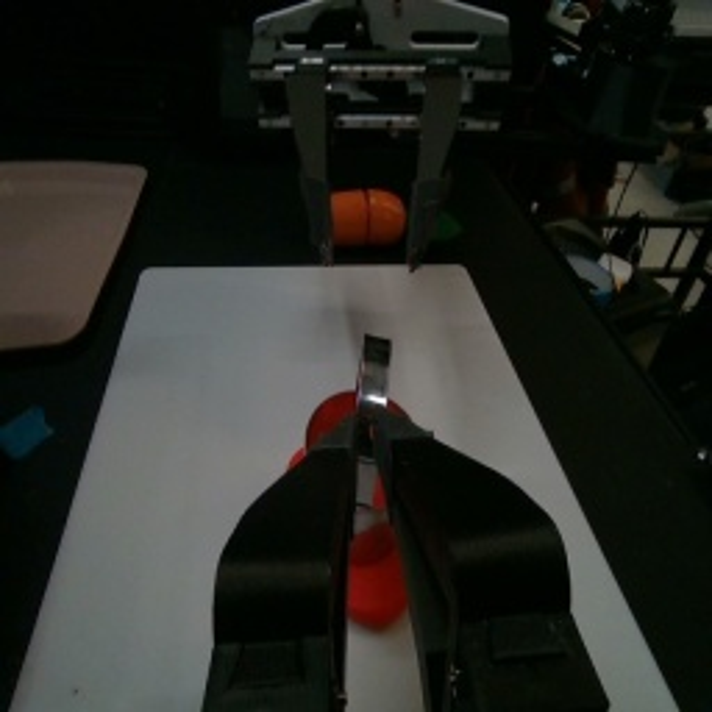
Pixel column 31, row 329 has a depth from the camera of 27.9 cm.
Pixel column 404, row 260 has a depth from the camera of 36.5 cm.
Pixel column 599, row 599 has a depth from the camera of 20.1 cm.
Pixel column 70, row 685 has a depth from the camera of 16.6 cm.
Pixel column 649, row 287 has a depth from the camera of 61.8 cm.
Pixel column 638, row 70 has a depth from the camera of 50.2 cm.
